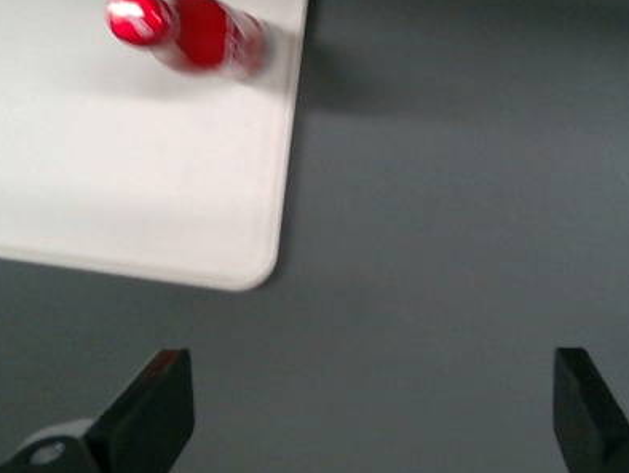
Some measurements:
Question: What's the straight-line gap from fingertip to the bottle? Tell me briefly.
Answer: It's 9.9 inches.

